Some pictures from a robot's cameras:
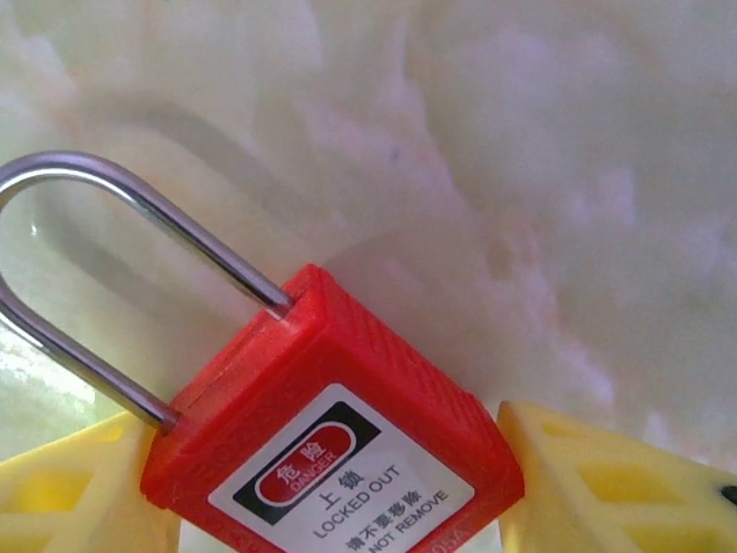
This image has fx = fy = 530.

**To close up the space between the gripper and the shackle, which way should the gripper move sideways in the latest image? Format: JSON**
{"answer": "left"}

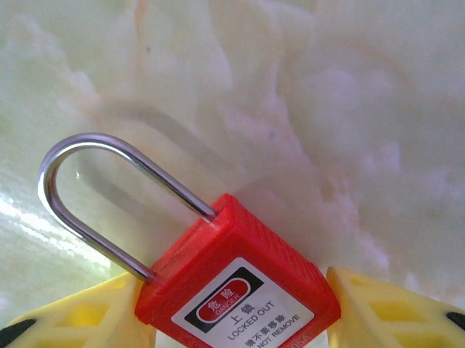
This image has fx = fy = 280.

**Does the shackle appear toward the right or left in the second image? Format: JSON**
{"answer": "left"}

